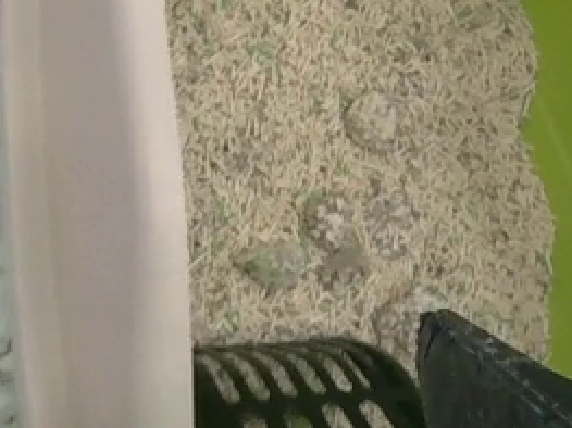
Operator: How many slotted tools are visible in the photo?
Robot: There is one slotted tool visible.
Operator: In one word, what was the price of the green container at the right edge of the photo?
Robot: Unknown
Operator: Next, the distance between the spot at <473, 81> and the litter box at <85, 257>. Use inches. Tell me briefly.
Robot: Straight line: 9.8 inches.
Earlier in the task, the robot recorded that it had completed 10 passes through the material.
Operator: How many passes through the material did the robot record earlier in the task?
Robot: The robot recorded 10 passes through the material.
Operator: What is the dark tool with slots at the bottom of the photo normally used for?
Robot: It is normally used for sifting clumps out of loose litter.
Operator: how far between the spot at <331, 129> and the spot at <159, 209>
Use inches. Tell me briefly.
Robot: Roughly 7.6 inches.
